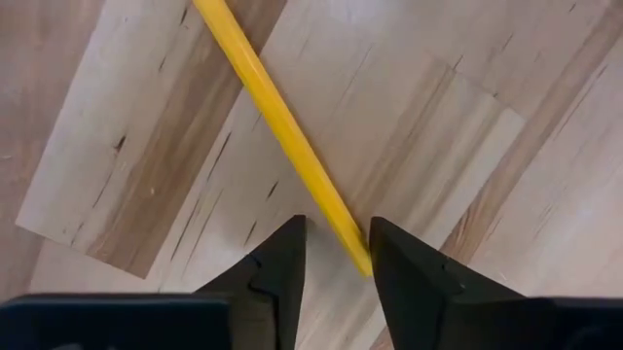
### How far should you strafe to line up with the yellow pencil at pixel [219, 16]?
It's 3.7 centimetres left.

